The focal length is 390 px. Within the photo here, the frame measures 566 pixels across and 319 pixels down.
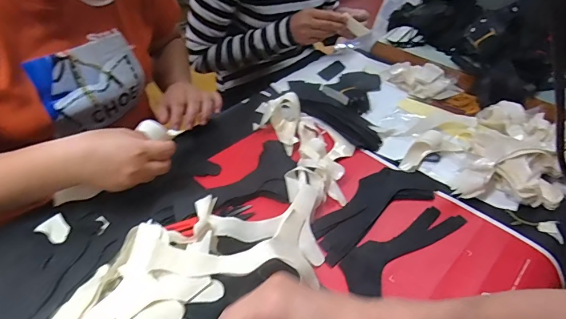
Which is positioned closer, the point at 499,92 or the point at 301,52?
the point at 499,92

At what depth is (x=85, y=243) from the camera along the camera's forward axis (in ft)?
1.398

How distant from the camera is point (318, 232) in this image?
46.3 cm

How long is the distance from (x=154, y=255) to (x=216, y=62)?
0.597m

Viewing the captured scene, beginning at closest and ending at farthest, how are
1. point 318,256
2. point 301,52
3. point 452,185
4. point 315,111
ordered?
point 318,256, point 452,185, point 315,111, point 301,52

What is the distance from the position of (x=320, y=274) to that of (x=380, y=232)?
0.095 meters

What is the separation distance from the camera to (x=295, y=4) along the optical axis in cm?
88.3

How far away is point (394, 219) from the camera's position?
0.493 meters

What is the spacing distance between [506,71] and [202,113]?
53.8 cm

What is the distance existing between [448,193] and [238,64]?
55.4 centimetres

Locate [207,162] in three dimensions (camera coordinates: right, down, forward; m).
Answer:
(-0.108, 0.004, 0.553)

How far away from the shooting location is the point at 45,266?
1.305ft

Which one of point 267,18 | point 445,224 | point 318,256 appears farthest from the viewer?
point 267,18

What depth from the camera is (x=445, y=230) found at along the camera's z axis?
484mm

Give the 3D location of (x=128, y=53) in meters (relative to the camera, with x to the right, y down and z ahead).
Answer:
(-0.230, -0.157, 0.573)

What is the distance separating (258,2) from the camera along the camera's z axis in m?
0.831

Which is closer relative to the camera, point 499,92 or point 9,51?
point 9,51

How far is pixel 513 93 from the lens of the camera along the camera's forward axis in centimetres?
71.7

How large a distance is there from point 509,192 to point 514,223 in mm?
47

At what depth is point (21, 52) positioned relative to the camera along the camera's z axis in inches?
18.51

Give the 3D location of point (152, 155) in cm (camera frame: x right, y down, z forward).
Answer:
(-15.3, -0.5, 45.0)

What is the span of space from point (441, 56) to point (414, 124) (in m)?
0.247
